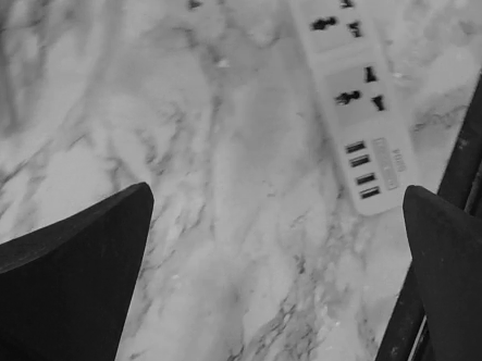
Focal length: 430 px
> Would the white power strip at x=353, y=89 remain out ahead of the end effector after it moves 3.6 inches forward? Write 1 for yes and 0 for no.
1
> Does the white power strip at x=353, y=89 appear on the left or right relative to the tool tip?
right
